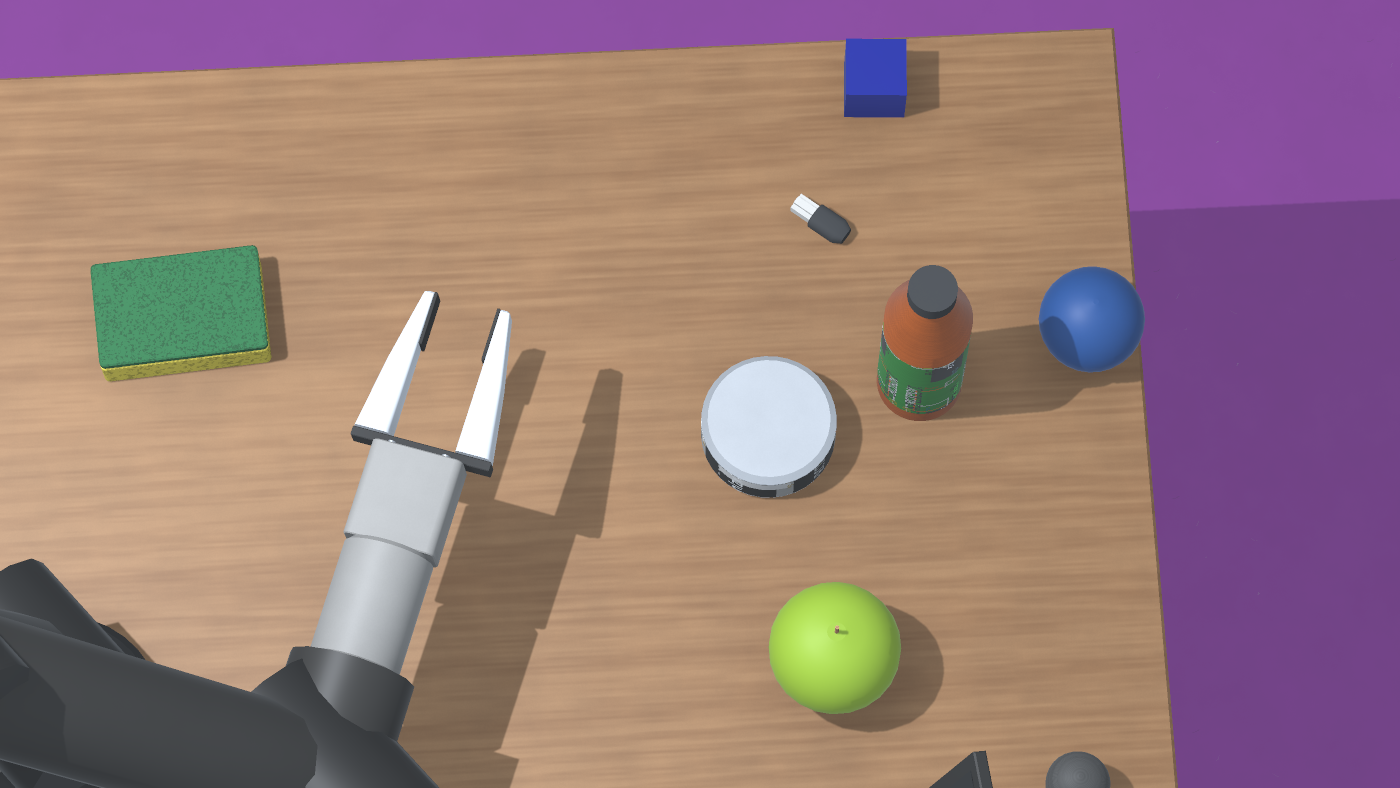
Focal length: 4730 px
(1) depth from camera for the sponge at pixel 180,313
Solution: 9.8 ft.
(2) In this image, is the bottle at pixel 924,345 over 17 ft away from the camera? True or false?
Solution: False.
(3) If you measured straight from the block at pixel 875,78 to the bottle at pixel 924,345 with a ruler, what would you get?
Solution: 0.8 ft.
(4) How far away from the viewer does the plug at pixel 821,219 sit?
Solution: 9.9 ft.
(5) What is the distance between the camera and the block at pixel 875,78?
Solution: 9.9 ft.
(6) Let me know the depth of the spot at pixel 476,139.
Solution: 10.0 ft.
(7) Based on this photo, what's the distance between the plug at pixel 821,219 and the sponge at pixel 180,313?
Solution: 1.4 ft.
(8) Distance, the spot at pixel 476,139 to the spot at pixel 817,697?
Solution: 1.5 ft.
